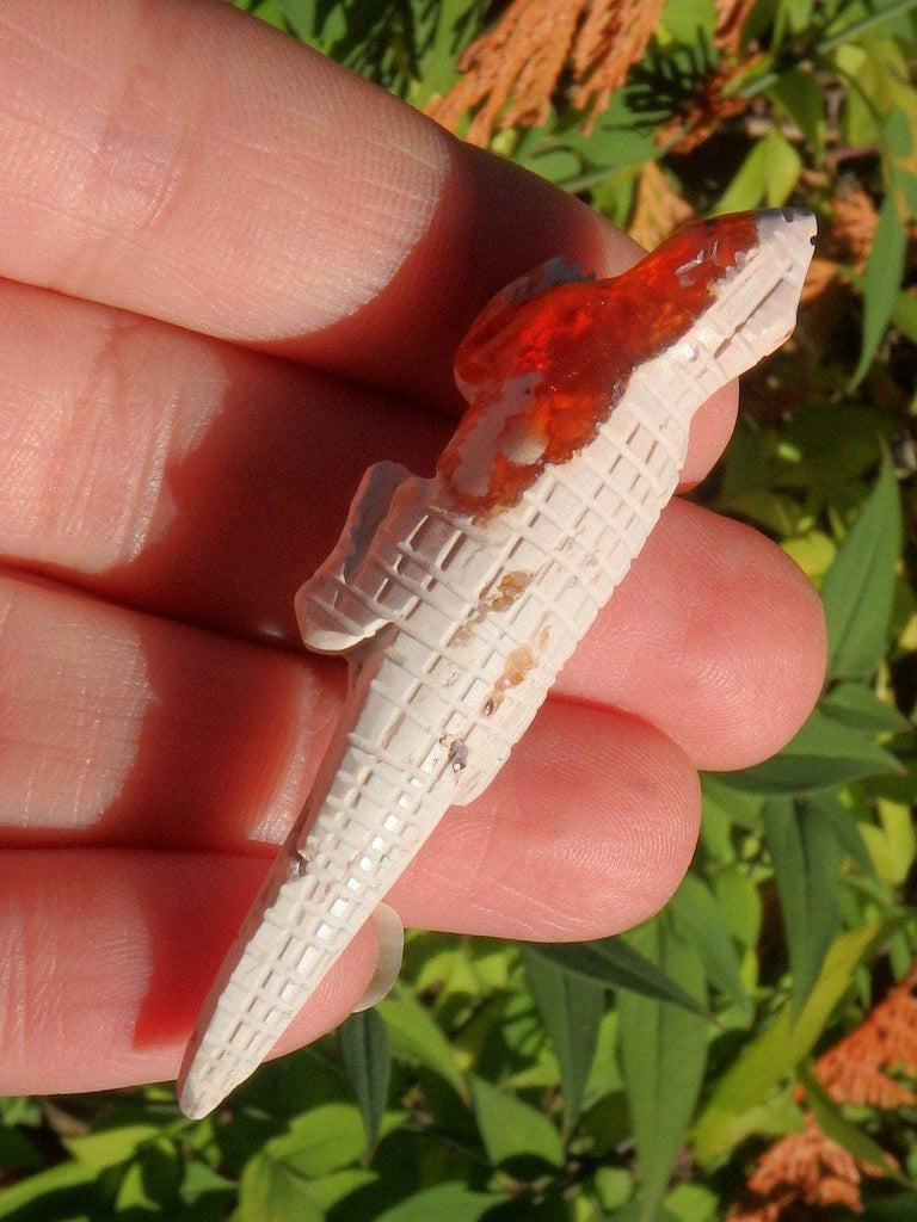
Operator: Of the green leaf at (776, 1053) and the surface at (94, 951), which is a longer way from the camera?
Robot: The green leaf at (776, 1053) lies farther out.
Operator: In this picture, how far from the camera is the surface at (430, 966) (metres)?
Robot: Roughly 0.234 metres from the viewpoint.
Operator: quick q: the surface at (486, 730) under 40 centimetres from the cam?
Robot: Yes.
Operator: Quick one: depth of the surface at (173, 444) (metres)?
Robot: About 0.207 metres from the camera.
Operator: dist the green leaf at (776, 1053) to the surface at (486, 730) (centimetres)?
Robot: It comes to 7.6 centimetres.
